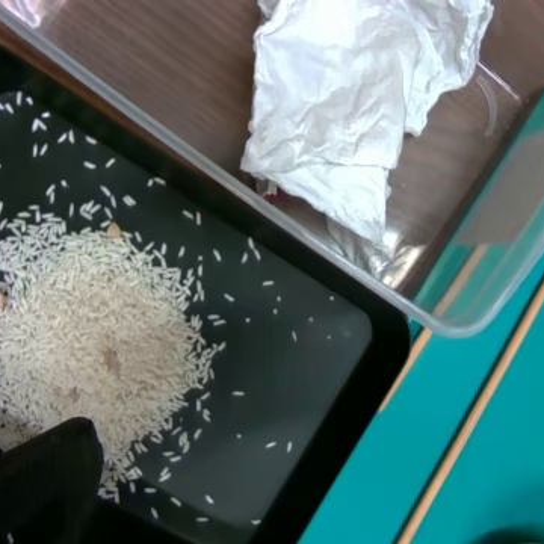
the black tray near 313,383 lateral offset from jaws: Left 15 millimeters
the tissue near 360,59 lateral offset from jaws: Right 11 millimeters
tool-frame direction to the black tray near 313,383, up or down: Down
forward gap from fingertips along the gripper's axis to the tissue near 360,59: 202 millimeters
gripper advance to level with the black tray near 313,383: 162 millimeters
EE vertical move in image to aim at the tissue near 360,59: Up
